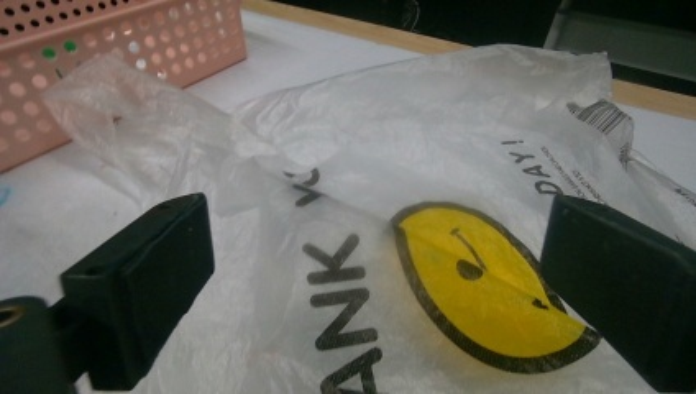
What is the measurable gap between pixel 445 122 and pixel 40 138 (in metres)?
0.320

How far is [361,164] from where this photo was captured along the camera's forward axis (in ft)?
0.855

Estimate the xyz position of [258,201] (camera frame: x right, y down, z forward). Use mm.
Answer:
(-60, 3, 239)

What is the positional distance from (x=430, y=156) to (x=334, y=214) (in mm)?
87

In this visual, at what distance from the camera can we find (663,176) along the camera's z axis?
0.806 ft

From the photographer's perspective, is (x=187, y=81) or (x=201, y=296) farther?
(x=187, y=81)

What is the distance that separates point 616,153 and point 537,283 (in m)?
0.125

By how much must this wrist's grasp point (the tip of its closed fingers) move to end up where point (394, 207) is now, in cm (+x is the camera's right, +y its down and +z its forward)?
(2.1, 0.1, 11.7)

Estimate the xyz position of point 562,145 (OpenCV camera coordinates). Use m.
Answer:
(0.153, -0.037, 0.252)

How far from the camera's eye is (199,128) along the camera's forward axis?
11.46 inches

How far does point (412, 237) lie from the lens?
0.678ft

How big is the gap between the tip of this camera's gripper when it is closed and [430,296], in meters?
0.089

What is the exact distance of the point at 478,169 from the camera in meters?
0.248

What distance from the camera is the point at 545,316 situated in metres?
0.165

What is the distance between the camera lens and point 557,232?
0.281 feet

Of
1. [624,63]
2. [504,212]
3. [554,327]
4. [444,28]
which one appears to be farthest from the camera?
[444,28]

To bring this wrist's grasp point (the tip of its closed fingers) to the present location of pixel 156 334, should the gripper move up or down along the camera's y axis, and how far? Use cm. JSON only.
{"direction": "down", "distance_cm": 1.9}

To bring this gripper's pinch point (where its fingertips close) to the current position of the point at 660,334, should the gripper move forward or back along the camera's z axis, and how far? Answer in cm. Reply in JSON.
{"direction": "back", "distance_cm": 5.0}

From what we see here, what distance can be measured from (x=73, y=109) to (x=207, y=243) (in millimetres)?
267

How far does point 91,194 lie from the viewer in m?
0.250

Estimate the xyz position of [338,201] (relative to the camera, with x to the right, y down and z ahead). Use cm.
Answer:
(-0.6, 0.3, 23.6)

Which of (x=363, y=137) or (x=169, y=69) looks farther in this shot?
(x=169, y=69)

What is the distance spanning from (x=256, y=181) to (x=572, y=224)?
0.208 metres

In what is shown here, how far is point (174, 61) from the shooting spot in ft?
1.110

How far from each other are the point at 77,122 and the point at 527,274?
327mm

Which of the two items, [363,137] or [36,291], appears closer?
[36,291]

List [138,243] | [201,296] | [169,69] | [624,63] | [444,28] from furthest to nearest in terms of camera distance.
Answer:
[444,28]
[624,63]
[169,69]
[201,296]
[138,243]
